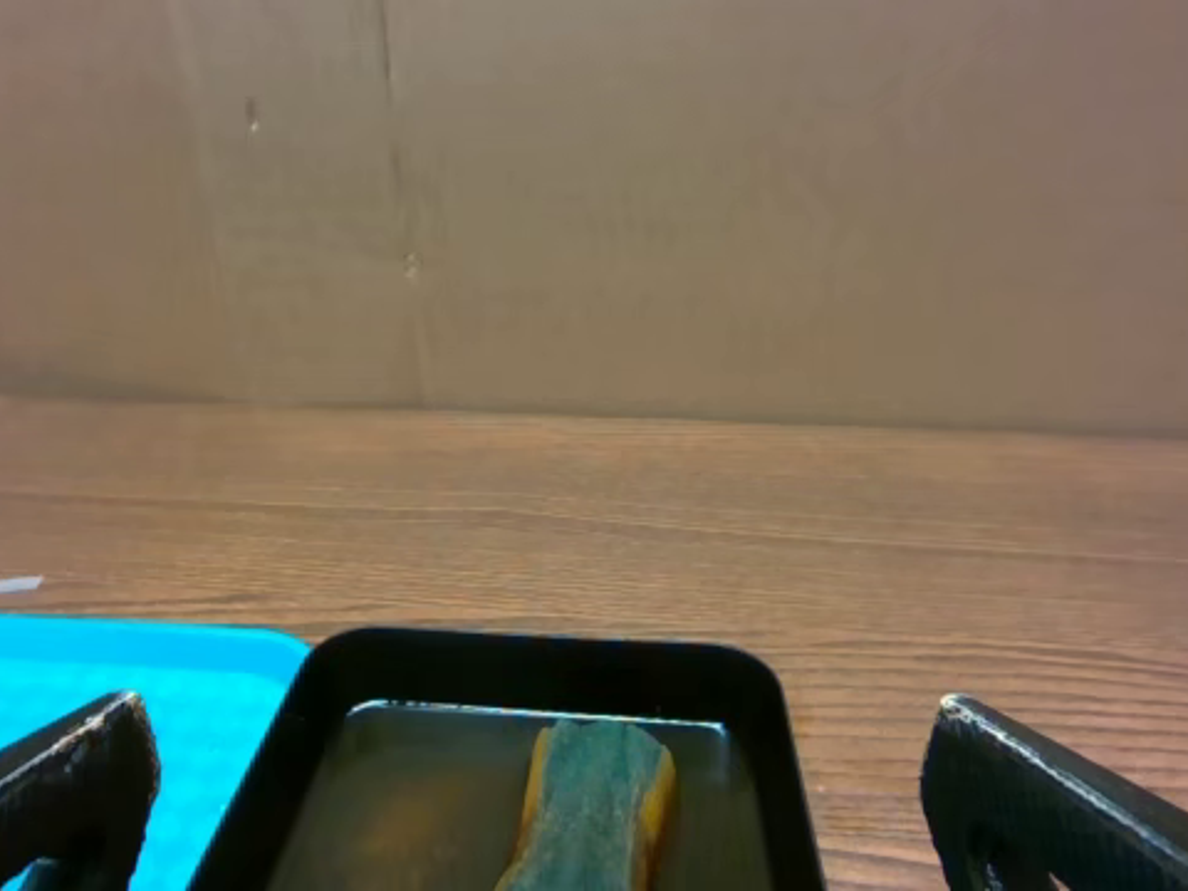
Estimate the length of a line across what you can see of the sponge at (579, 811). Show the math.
Actual span ~ 4.8 cm
Endpoints: (525, 797), (662, 833)
Apparent span = sqrt((662 - 525)**2 + (833 - 797)**2) = 142 px
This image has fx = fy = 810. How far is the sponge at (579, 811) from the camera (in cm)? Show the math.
Depth = focal length * actual span / apparent span = 810 * 4.8 / 142 = 27.4 cm
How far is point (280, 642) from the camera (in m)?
0.371
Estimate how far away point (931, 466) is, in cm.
55.5
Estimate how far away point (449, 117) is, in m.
0.552
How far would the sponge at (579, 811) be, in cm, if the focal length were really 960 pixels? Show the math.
Depth = focal length * actual span / apparent span = 960 * 4.8 / 142 = 32.5 cm
